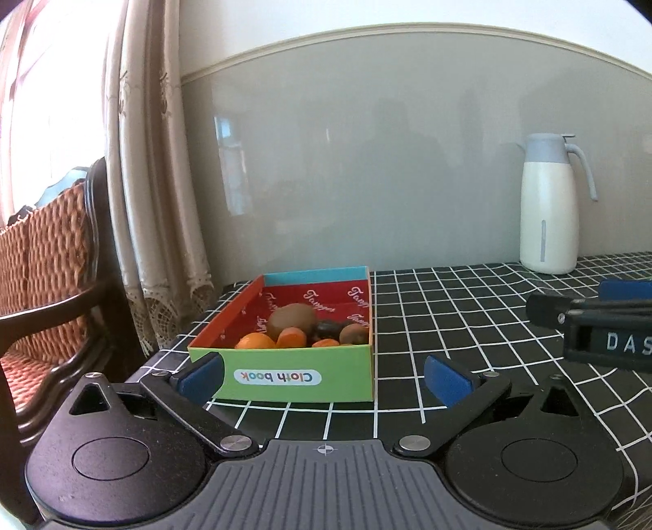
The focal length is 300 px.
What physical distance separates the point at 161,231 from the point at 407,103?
583 millimetres

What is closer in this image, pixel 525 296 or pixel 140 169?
pixel 525 296

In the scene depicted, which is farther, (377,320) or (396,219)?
(396,219)

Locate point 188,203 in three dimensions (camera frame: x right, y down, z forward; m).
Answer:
(-0.300, -0.171, 0.601)

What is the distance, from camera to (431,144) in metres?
0.536

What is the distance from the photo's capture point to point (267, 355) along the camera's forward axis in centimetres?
23.3

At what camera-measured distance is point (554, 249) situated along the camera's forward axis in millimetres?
430

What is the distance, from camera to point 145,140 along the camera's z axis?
0.520m

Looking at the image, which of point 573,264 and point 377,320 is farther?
point 573,264

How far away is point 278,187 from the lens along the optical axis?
2.021 feet

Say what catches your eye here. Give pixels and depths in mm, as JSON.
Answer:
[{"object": "cardboard box", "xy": [285, 377], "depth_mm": 239}]

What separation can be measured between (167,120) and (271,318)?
521 millimetres

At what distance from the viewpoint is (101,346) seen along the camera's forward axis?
586 mm

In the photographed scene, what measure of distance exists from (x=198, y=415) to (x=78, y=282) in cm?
76.3

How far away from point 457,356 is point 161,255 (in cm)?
59.1

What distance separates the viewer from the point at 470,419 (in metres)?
0.067

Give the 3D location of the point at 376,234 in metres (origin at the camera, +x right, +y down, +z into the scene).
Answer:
(0.102, -0.096, 0.606)

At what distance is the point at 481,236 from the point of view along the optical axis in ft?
1.852
